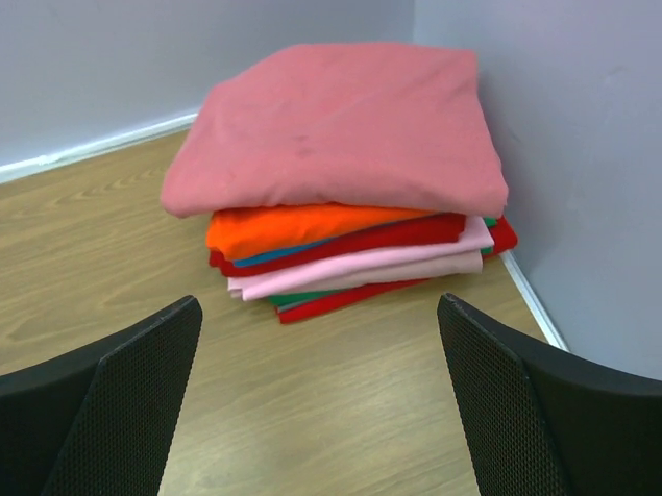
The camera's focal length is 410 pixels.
I want the one farther from the camera, the spot at pixel column 45, row 89 or the spot at pixel column 473, row 482. Reply in plain English.
=> The spot at pixel column 45, row 89, it's more distant.
I want the one farther from the camera, the spot at pixel column 184, row 450 or the spot at pixel column 102, row 65. Reply in plain English.
=> The spot at pixel column 102, row 65, it's more distant.
Please determine how far apart the spot at pixel column 102, row 65 and the spot at pixel column 184, row 450 are. Reply in plain English.
=> Best guess: 46.2 centimetres.
What is the distance between the camera and the spot at pixel column 440, row 173? Reply in plain English.
=> About 34.1 centimetres.
Please report the distance between the lens and the spot at pixel column 271, row 144. Reply in plain English.
=> It's roughly 36.0 centimetres from the lens.
what's the real distance the spot at pixel column 440, row 173 to the spot at pixel column 473, row 482
Reply in plain English.
=> Around 27.4 centimetres.
Compute the depth of the spot at pixel column 617, row 87 in camera coordinates. Reply in plain English.
=> Looks like 30.7 centimetres.
